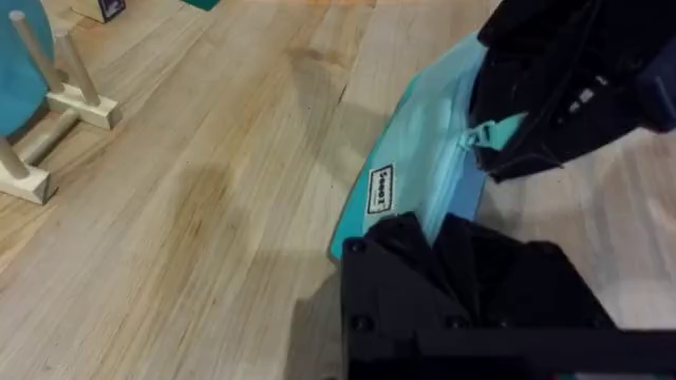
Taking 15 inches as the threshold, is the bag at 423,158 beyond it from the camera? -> no
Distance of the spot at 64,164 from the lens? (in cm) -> 25.0 centimeters
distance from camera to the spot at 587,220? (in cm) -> 32.3 centimeters
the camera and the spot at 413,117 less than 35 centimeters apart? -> yes
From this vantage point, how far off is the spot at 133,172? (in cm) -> 25.8 centimeters
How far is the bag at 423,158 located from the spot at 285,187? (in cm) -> 10.3 centimeters
